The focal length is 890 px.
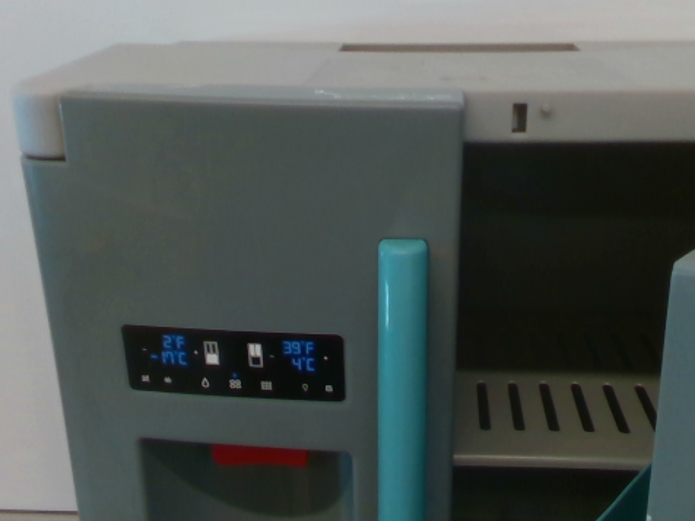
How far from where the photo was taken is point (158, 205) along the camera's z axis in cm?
31.1

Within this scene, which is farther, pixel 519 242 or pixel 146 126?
pixel 519 242

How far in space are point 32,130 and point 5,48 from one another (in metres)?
0.237

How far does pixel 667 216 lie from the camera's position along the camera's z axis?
20.73 inches

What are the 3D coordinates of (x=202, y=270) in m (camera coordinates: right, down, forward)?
(-0.051, 0.004, 0.318)

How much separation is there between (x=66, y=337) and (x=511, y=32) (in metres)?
0.295

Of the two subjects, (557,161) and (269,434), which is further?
(557,161)

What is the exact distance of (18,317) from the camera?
56.8 centimetres

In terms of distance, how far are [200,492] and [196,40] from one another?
25.6cm

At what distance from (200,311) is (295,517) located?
116 mm

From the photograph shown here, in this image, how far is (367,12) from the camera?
495 millimetres

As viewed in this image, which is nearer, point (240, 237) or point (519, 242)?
point (240, 237)

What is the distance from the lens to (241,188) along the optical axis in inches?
12.06

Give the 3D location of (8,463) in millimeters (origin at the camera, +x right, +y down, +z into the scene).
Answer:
(-227, 136, 605)

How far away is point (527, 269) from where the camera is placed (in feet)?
1.786

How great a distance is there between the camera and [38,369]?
57.8 cm

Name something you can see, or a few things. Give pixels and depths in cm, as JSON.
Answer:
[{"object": "slotted grey shelf", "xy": [557, 419], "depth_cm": 42.0}, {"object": "grey toy fridge", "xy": [243, 207], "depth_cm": 30.9}, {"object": "black display panel", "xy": [234, 364], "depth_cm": 33.0}, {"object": "teal vertical handle", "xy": [402, 383], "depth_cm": 31.2}]

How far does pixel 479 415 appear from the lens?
41.8cm
